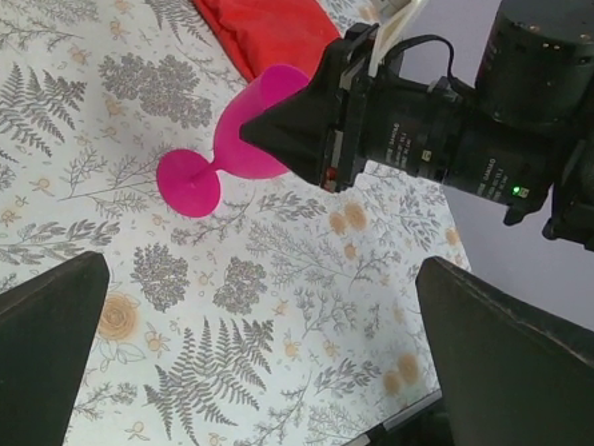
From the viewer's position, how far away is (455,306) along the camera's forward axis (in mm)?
124

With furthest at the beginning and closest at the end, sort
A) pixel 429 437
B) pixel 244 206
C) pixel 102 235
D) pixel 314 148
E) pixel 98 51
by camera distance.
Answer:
1. pixel 429 437
2. pixel 244 206
3. pixel 98 51
4. pixel 102 235
5. pixel 314 148

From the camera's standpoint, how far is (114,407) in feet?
1.34

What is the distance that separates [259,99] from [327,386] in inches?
12.88

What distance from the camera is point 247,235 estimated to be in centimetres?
55.8

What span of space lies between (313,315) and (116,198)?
0.25 m

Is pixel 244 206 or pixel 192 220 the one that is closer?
pixel 192 220

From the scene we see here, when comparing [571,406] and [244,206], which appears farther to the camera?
[244,206]

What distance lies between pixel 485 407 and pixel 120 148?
44.4 cm

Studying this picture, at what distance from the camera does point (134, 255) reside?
461 mm

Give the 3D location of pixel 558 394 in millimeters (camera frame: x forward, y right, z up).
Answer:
(82, 40, -26)

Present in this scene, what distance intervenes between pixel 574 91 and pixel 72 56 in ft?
1.40

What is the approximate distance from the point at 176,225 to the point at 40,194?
12.9 centimetres

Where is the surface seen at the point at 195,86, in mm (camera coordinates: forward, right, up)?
(577, -115, 155)

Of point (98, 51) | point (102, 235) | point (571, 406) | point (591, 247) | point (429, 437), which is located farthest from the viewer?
point (429, 437)

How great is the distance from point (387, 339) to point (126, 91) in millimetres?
424

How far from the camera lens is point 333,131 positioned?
332 mm

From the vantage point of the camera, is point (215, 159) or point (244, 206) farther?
point (244, 206)

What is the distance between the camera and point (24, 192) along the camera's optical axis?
1.350 feet

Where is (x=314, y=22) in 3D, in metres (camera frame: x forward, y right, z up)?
(0.713, 0.024, 0.280)

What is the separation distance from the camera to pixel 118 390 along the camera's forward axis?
0.41 meters

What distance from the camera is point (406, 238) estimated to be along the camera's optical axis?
756 millimetres

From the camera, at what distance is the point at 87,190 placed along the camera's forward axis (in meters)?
0.45
